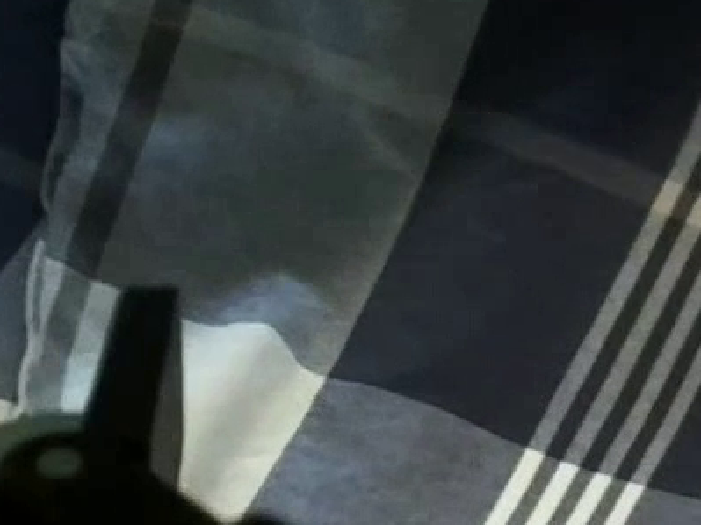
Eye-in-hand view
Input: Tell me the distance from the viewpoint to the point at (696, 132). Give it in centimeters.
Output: 31.8 cm.
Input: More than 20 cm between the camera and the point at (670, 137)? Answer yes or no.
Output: Yes.
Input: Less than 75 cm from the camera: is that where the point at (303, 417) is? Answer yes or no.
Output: Yes.
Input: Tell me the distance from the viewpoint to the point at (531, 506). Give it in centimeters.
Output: 34.7 cm.
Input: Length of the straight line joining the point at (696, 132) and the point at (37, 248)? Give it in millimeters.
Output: 169 mm.
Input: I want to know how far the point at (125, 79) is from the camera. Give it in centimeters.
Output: 30.5 cm.
